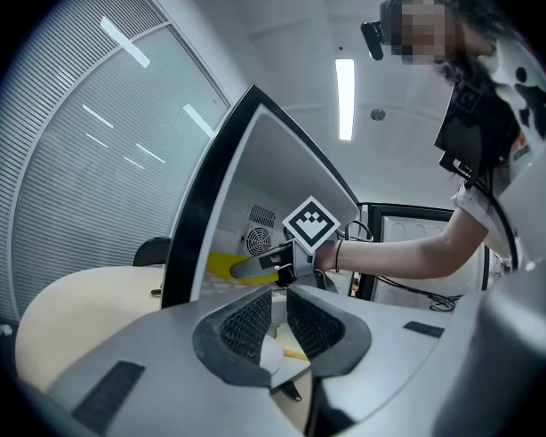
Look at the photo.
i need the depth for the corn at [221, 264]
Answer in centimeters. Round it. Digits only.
23
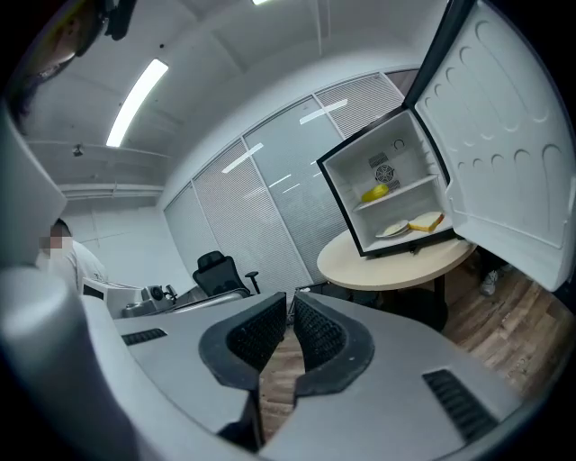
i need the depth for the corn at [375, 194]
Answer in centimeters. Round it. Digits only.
50
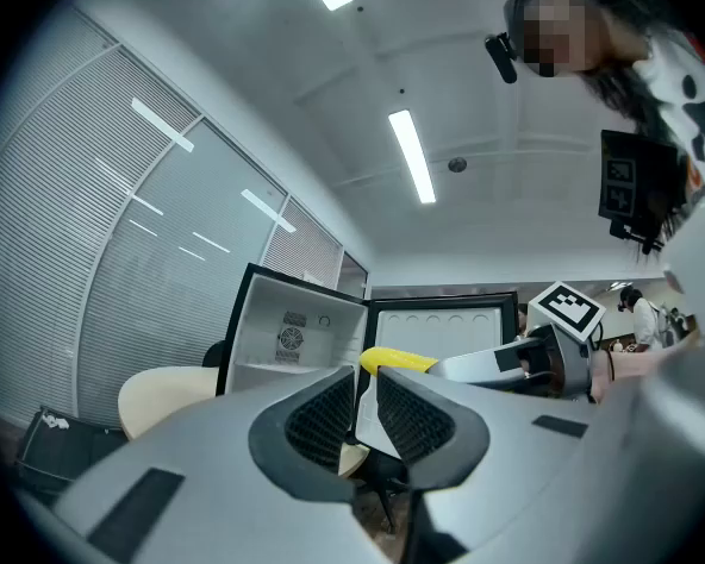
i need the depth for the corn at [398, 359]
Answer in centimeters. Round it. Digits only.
17
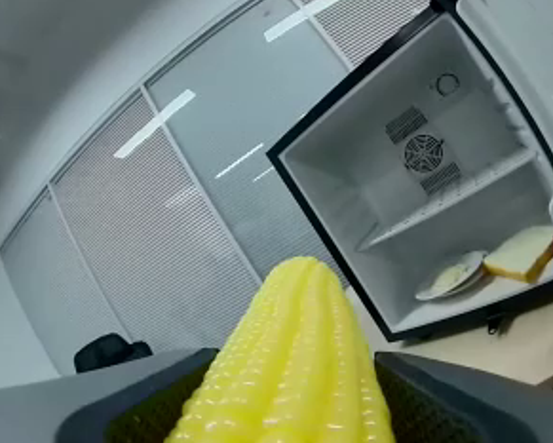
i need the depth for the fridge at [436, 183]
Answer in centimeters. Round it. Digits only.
56
